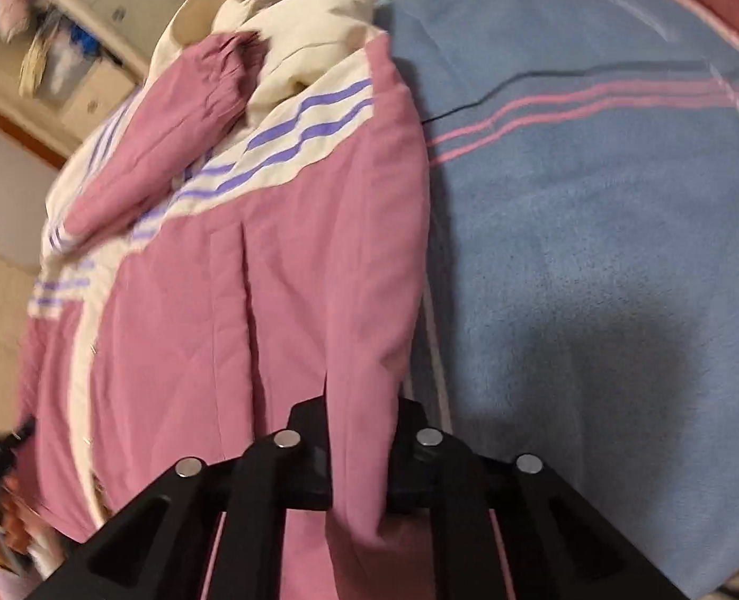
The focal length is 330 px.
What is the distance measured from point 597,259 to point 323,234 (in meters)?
0.13

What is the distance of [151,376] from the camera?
0.17 metres

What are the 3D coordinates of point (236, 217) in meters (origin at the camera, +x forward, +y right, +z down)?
(0.177, -0.078, -0.048)

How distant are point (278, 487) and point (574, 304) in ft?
0.41

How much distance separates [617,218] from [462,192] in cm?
8.1

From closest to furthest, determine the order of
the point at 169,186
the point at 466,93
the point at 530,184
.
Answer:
1. the point at 530,184
2. the point at 466,93
3. the point at 169,186

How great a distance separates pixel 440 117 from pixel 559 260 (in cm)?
11.2

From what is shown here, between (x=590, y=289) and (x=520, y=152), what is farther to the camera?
(x=520, y=152)

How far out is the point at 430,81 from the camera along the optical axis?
18.8 cm

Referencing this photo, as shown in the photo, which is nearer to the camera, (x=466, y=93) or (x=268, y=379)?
(x=268, y=379)

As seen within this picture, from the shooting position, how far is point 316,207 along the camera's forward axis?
0.15 meters

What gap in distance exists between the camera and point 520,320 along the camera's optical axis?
12.7cm

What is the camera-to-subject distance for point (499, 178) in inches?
5.87

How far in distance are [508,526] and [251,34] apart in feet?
1.13

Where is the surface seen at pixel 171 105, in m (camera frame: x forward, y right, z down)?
(0.207, -0.170, -0.168)

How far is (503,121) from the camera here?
0.16 metres

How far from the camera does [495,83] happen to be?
0.553ft

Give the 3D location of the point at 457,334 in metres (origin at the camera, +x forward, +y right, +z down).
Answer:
(0.134, 0.037, 0.015)

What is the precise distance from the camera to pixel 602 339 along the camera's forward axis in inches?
4.31

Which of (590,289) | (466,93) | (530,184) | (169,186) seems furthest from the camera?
(169,186)

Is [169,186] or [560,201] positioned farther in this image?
[169,186]

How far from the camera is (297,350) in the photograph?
5.47 inches

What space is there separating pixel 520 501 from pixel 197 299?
0.593ft
